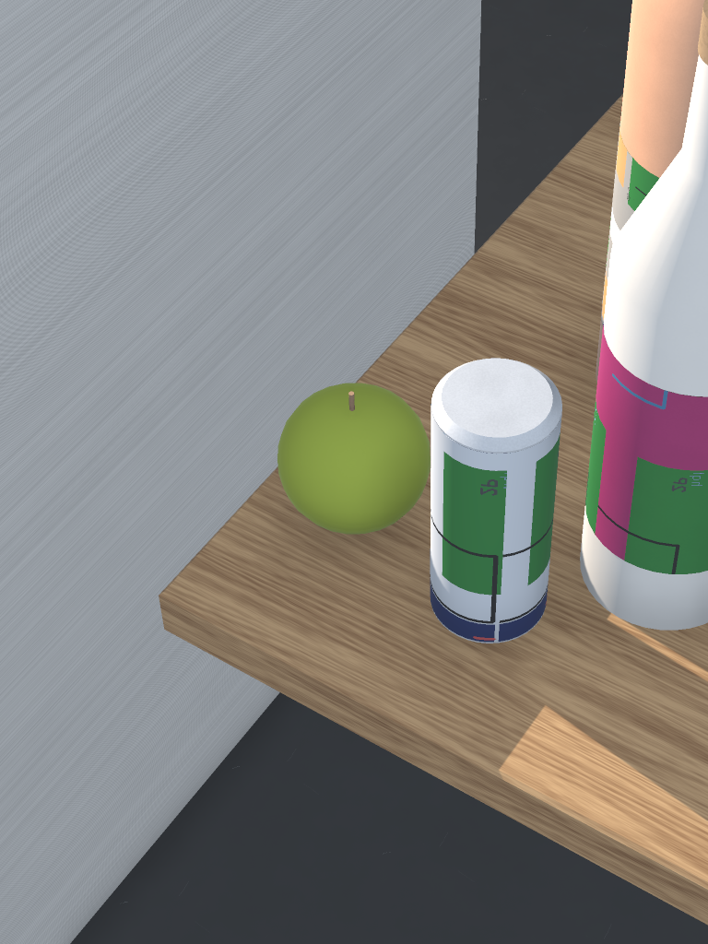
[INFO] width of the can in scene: 52 mm
